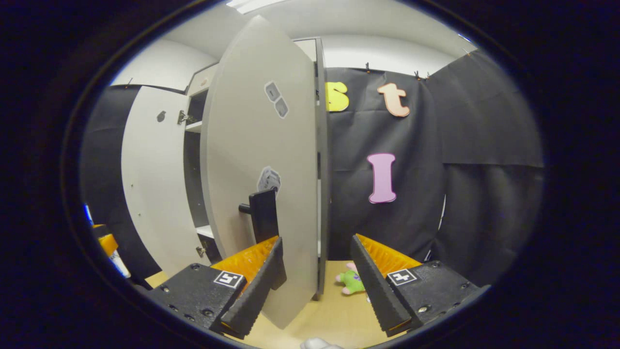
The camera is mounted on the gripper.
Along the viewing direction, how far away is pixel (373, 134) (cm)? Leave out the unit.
83
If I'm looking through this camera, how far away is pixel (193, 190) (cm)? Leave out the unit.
48
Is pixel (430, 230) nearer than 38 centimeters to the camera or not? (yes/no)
No
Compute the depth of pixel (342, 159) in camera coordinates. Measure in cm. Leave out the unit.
89
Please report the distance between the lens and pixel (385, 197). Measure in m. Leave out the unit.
0.83
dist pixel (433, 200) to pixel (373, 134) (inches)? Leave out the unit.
24
